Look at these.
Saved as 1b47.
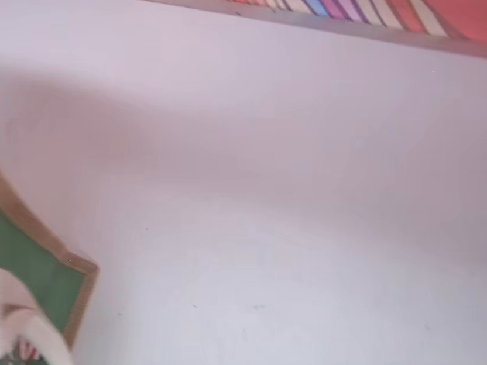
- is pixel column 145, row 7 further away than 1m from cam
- no
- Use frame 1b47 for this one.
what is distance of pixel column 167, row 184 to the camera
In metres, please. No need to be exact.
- 0.42m
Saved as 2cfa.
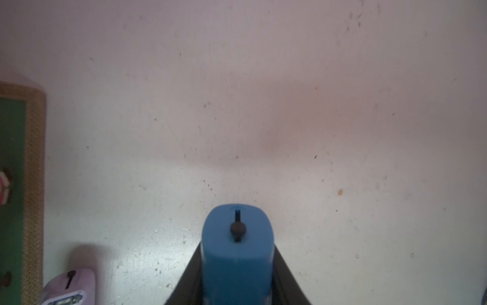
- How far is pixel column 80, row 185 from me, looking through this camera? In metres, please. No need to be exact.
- 0.16m
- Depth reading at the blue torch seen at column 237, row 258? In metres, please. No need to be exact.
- 0.06m
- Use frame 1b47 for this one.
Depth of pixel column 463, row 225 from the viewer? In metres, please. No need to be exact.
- 0.44m
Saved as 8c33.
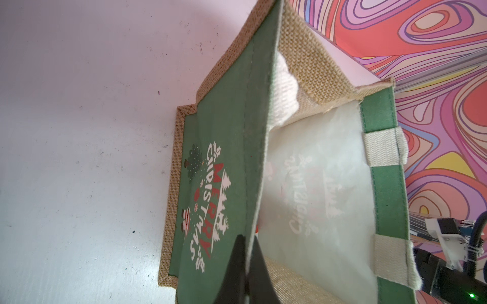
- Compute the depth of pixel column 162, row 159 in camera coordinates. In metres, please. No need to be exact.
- 0.27m
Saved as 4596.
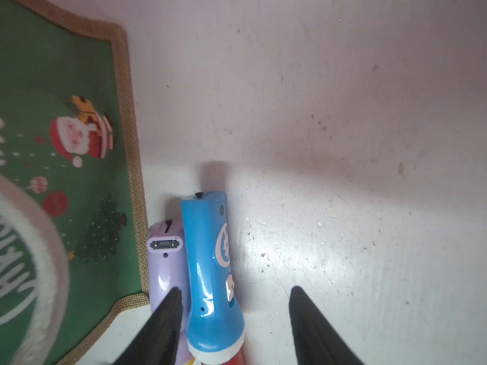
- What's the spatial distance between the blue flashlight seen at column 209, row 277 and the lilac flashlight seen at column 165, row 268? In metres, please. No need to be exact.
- 0.04m
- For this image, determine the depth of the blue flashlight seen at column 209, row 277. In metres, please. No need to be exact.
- 0.15m
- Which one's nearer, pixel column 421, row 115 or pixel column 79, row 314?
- pixel column 421, row 115
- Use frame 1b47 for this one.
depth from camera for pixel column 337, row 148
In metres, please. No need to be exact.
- 0.46m
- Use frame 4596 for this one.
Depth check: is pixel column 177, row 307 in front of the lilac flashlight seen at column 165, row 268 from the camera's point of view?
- yes
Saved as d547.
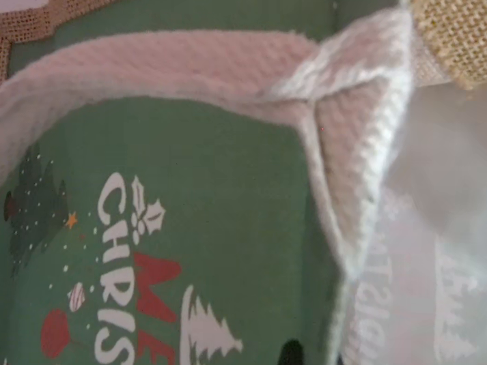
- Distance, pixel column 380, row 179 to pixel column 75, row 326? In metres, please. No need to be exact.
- 0.12m
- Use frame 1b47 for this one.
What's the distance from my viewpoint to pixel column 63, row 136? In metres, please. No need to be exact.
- 0.43m
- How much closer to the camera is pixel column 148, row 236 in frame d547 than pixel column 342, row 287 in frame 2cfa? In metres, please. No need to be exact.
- 0.07m
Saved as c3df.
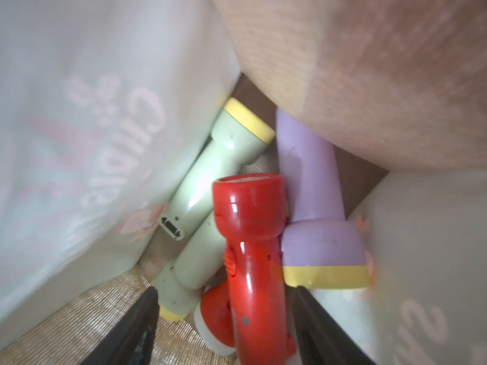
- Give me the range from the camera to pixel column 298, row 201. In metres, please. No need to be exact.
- 0.13m
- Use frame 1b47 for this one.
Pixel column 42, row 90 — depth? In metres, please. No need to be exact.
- 0.45m
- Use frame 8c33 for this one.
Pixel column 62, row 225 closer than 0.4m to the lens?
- yes
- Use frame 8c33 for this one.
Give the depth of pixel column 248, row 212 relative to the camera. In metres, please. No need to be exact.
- 0.09m
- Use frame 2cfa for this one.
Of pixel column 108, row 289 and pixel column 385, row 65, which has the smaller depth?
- pixel column 108, row 289
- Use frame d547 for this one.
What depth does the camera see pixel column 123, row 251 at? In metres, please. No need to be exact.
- 0.14m
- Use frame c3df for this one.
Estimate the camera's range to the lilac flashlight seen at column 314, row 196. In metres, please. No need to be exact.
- 0.13m
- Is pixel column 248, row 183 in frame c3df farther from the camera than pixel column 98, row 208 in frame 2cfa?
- no
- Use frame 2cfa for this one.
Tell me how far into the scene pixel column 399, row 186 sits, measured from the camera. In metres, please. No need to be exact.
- 0.22m
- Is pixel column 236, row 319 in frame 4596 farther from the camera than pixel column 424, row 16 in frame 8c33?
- no
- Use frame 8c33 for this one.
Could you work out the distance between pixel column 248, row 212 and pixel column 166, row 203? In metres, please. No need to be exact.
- 0.22m
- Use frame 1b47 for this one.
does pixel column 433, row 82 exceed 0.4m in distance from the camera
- yes
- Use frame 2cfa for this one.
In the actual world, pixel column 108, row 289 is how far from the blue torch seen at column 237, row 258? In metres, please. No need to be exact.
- 0.19m
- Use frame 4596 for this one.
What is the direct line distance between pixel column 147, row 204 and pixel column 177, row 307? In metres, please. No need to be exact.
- 0.14m
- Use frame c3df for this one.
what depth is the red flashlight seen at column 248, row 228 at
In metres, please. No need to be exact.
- 0.11m
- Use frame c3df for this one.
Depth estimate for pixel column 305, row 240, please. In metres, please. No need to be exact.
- 0.12m
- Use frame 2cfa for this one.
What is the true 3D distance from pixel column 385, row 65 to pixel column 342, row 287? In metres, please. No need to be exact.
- 0.26m
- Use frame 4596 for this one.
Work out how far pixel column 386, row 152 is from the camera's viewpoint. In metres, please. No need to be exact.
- 0.14m
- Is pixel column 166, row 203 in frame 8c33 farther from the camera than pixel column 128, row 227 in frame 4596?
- yes
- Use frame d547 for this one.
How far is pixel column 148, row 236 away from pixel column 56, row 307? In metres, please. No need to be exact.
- 0.06m
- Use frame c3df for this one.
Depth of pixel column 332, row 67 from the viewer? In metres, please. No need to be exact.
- 0.06m
